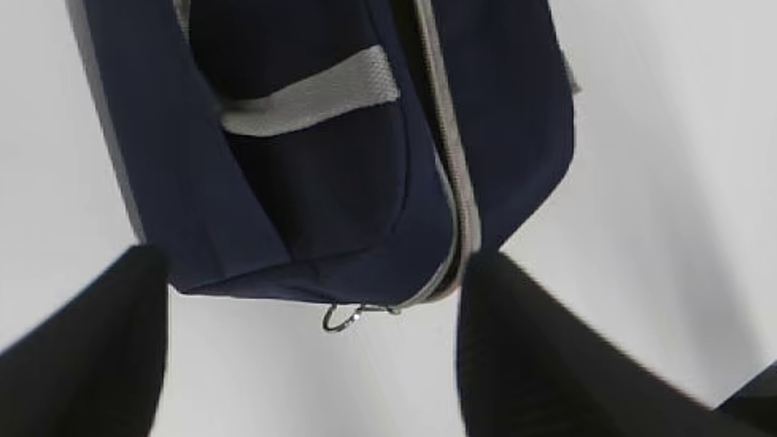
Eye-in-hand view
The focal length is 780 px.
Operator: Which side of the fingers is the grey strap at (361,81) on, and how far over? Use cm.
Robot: right 1.5 cm
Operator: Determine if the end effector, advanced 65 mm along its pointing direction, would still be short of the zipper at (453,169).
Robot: yes
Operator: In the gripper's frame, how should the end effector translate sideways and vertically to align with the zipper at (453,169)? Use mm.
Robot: right 49 mm and down 44 mm
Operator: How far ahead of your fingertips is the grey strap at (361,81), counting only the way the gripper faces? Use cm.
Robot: 14.4 cm
